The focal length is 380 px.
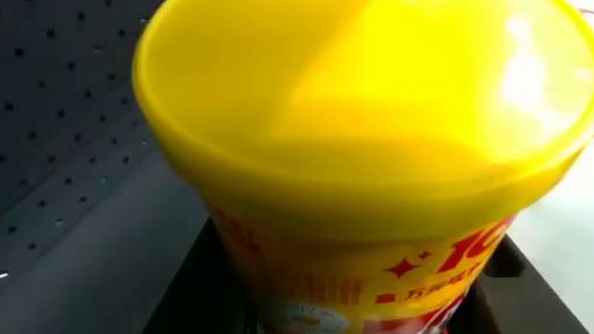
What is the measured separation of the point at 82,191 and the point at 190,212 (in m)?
0.092

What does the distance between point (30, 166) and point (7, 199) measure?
1.09 inches

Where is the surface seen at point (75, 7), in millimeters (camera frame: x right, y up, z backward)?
(-162, 117, -286)

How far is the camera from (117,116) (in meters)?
0.345

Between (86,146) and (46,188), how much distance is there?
45 millimetres

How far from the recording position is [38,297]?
0.289m

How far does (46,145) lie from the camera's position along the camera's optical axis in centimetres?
29.4

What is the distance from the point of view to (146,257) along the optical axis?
30.5 centimetres

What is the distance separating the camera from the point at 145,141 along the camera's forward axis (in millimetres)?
380

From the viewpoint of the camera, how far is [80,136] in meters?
0.318

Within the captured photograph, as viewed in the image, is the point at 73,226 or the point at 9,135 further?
the point at 73,226

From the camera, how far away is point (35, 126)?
0.283m

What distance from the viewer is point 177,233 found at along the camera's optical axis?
318 mm

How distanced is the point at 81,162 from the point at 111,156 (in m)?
0.029

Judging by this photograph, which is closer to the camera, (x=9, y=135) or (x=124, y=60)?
(x=9, y=135)

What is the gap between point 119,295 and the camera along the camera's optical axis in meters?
0.285

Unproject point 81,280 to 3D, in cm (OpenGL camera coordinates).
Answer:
(-16.6, -8.8, -29.6)

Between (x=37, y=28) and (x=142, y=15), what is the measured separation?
3.58 inches

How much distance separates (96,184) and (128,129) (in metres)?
0.057

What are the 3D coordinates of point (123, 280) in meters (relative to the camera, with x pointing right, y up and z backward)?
(-0.132, -0.087, -0.293)

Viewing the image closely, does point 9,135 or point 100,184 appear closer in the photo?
point 9,135
